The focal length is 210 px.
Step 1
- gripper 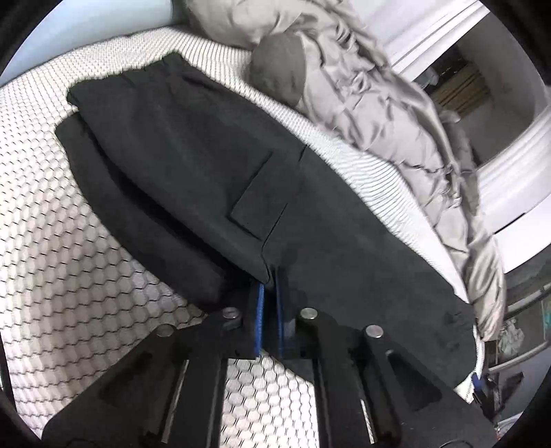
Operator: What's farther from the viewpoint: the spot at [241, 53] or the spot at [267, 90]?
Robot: spot at [241, 53]
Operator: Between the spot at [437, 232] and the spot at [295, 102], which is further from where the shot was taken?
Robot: spot at [437, 232]
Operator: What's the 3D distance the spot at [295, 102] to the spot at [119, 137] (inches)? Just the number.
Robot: 10.9
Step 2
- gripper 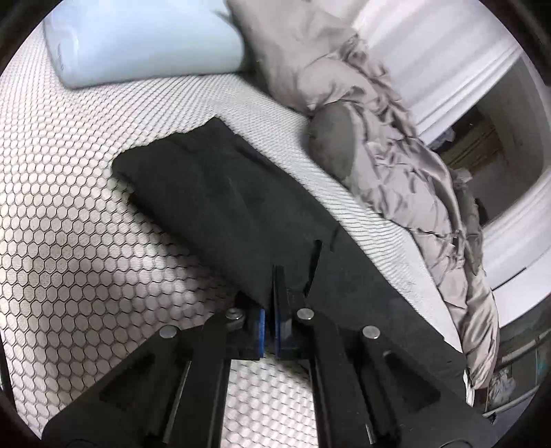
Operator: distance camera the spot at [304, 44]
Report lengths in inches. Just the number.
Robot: 15.0
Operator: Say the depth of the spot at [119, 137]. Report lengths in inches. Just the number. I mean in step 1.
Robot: 4.7
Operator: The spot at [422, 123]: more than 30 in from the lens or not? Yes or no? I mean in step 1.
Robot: no
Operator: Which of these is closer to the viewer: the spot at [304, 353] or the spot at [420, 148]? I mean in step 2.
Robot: spot at [304, 353]
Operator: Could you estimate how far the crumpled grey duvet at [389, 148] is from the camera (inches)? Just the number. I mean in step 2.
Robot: 19.4
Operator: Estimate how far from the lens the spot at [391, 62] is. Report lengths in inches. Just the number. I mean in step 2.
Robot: 49.1
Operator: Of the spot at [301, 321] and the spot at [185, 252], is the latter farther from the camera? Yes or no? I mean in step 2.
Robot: yes
